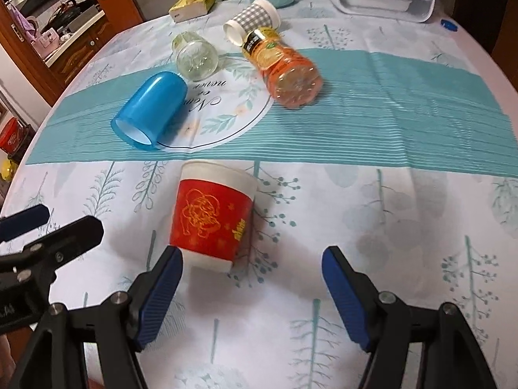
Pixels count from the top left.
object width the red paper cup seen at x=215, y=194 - 6 cm
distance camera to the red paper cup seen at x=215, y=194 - 17 cm
